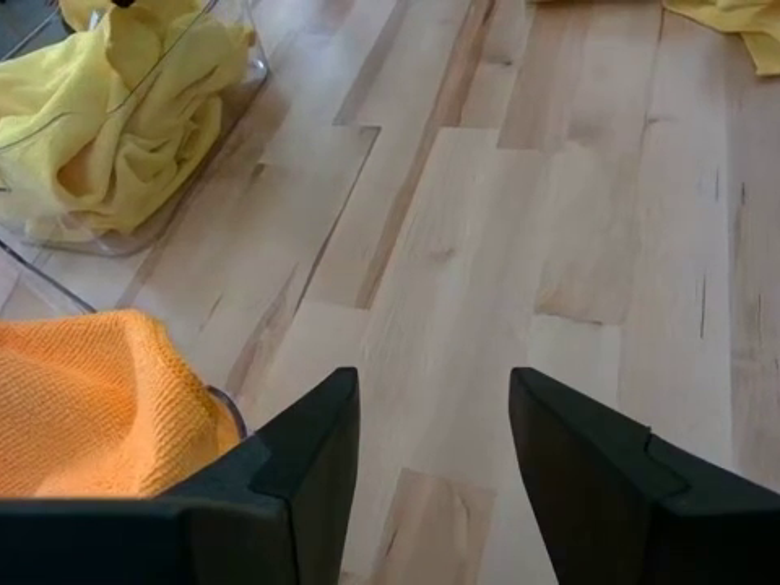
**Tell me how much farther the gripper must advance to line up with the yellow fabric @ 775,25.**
27.0 cm

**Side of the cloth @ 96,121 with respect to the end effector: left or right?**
left

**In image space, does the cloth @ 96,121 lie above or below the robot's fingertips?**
above

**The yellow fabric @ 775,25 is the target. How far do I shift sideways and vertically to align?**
right by 23.2 cm; up by 10.5 cm

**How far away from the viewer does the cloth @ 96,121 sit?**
32.2 cm

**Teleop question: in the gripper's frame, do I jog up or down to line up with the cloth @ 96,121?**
up

